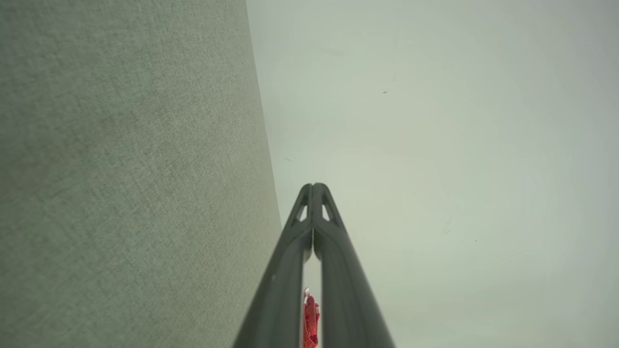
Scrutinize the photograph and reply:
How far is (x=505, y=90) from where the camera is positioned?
0.40m

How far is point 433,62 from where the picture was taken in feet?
1.33

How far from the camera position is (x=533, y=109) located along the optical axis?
40.9 centimetres
